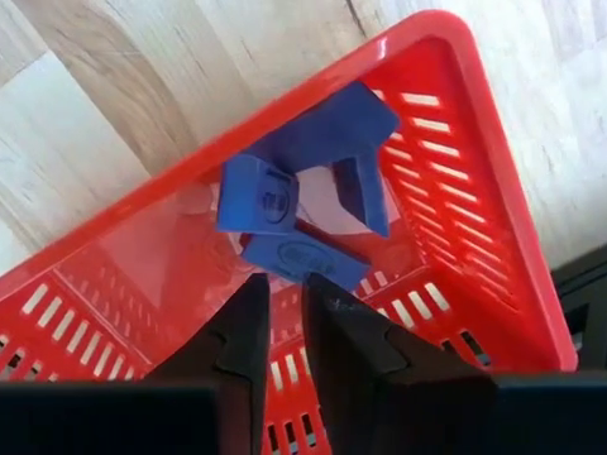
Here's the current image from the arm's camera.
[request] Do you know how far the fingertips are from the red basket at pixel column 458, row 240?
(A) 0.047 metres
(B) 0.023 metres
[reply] A
